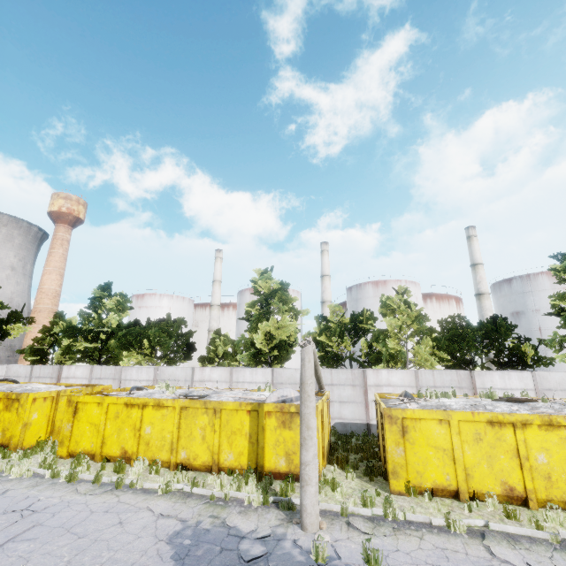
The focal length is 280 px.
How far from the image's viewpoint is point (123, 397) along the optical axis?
41.0ft

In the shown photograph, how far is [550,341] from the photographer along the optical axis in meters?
19.6

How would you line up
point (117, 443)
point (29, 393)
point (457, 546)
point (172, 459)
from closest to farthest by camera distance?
point (457, 546)
point (172, 459)
point (117, 443)
point (29, 393)

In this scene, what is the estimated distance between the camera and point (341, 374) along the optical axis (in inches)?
683

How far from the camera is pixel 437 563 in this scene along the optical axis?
6.16 metres

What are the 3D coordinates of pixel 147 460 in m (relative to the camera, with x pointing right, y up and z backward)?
(-5.55, -7.24, -11.56)

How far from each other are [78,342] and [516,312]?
189 ft

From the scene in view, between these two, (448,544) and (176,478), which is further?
(176,478)

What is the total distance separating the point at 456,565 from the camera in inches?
236

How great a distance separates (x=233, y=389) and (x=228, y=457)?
4372 mm

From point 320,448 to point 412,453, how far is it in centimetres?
328

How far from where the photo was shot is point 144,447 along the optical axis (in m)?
11.7

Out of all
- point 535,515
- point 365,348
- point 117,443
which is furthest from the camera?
point 365,348

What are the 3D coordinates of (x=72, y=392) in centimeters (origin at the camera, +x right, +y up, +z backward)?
(-1175, -611, -1583)

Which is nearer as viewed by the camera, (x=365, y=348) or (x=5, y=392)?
(x=5, y=392)

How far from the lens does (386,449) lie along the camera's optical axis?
10492 millimetres

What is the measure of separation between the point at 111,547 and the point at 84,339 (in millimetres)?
21907

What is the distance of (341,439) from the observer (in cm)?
1465

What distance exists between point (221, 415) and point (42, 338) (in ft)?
86.7

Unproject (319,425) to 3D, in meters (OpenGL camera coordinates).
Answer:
(1.43, -5.56, -11.02)

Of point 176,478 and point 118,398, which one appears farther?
point 118,398

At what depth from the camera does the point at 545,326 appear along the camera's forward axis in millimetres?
41219

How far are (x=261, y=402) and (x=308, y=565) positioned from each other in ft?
17.7
